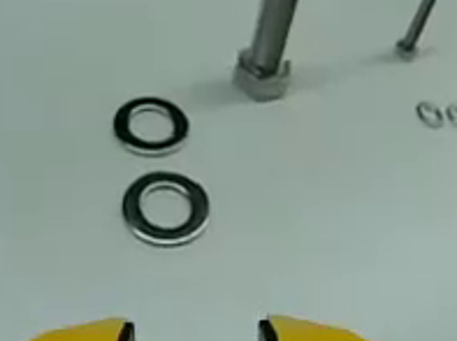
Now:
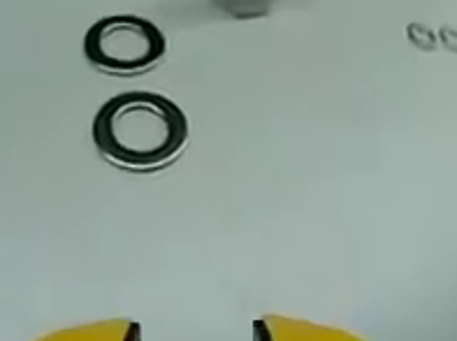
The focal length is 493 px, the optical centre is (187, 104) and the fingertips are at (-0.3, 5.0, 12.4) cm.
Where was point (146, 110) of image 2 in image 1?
[171, 190]
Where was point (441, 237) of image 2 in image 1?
[444, 305]
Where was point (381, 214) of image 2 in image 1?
[388, 285]
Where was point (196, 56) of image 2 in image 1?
[217, 138]
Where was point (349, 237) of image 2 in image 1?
[357, 306]
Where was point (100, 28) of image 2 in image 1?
[128, 110]
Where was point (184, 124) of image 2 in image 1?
[206, 202]
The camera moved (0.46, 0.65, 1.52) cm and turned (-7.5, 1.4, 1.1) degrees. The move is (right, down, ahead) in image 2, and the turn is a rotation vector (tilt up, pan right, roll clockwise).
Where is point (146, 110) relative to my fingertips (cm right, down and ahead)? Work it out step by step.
In image 1: (171, 190)
Lens distortion: small
Corrected for the turn = (171, 190) rotated by (7.5, -1.4, -1.1) degrees = (160, 125)
Shift in y = 125 - 110 = 15 px
Pixels from centre = 125 - 104 = 21 px
Depth = (focal length * move down - pixels from centre * move ahead) / shift = (493 * 0.65 - 21 * 1.52) / 15 = (320.45 - 31.92) / 15 = 288.53 / 15 = 19.2 cm
Right of the camera = (x - centre x) * depth / focal length = (146 - 187) * 19.2 / 493 = -1.6 cm
Down from the camera = (y - centre y) * depth / focal length = (110 - 104) * 19.2 / 493 = 0.2 cm
From the fingertips = (right, down, depth) - fingertips = (-1.6, 0.2, 19.2) - (-0.3, 5.0, 12.4) = (-1.3, -4.8, 6.8) cm
Would the fingertips close on that exact spot? no
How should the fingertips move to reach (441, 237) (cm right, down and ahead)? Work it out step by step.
In image 1: (444, 305)
Lens distortion: too large to triangulate
Estimated depth: about 17.8 cm
Right of the camera: about 10.5 cm
Down from the camera: about 5.5 cm
From the fingertips = (right, down, depth) - fingertips = (10.5, 5.5, 17.8) - (-0.3, 5.0, 12.4) = (10.8, 0.5, 5.4) cm
Would the fingertips close on that exact spot? no
